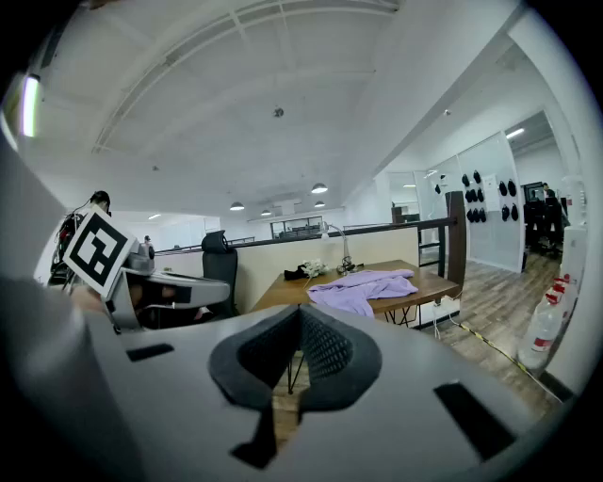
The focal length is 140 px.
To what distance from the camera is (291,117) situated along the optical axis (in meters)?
2.548

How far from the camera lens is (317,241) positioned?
1.115m

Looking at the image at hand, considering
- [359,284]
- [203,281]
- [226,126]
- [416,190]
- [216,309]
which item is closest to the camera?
[203,281]

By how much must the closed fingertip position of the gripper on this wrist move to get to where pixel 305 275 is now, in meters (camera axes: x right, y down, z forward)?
(0.043, 0.236, 0.872)

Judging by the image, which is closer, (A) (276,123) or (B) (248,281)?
(B) (248,281)

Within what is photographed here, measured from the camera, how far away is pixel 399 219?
235.3 cm

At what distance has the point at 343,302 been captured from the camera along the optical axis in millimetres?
549

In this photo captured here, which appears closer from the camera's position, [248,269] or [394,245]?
[394,245]

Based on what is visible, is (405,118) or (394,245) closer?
(394,245)

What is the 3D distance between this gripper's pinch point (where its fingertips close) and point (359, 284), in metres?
0.691

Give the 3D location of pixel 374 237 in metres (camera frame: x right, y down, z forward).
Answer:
(0.588, 0.025, 1.054)

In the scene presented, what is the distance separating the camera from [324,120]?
2729 millimetres

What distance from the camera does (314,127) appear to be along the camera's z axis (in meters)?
2.940

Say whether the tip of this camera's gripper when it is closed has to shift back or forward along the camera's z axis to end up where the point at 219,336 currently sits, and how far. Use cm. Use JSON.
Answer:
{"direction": "back", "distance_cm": 5.2}

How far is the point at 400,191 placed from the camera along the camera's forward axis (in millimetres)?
3431

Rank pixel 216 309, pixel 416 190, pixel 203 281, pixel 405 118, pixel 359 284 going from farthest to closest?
pixel 416 190
pixel 405 118
pixel 216 309
pixel 359 284
pixel 203 281

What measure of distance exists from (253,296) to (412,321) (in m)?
1.522

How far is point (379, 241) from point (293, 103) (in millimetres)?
2914

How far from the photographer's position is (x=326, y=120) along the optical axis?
2721 mm

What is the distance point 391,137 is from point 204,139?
12.658 feet

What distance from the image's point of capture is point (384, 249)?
1.043m

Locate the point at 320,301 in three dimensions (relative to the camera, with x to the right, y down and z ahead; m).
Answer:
(0.092, 0.308, 0.609)

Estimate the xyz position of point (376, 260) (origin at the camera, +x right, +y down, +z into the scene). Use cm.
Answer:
(61.0, 20.8, 105.3)

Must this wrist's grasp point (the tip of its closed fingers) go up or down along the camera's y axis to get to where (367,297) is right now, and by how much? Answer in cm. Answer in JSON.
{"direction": "down", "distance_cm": 23.1}

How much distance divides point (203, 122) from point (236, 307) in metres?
3.409

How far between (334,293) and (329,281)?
214 millimetres

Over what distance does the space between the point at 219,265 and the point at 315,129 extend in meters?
3.612
